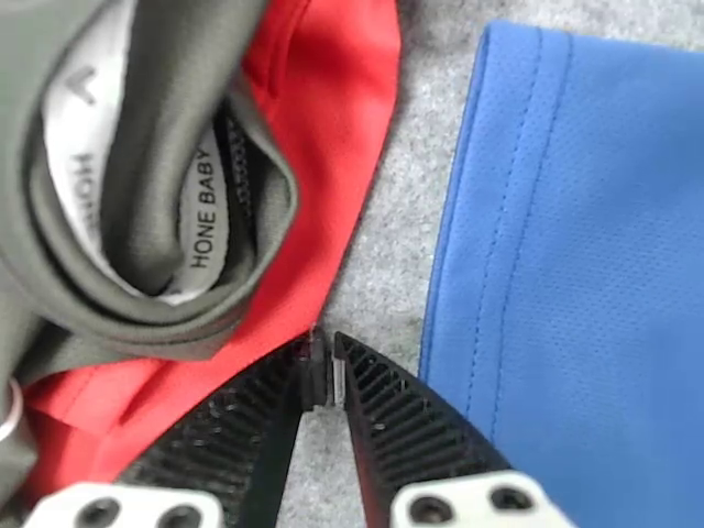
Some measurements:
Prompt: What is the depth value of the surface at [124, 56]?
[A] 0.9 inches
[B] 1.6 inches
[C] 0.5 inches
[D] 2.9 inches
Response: D

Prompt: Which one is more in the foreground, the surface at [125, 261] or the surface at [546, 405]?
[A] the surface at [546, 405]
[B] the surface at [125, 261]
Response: B

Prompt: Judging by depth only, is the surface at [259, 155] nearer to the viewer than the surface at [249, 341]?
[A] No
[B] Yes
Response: B

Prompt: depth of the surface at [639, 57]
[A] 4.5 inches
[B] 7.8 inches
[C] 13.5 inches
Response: A

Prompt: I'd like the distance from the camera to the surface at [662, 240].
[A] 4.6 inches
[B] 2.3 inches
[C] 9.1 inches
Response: A

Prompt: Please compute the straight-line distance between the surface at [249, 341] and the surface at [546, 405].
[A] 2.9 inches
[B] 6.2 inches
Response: A

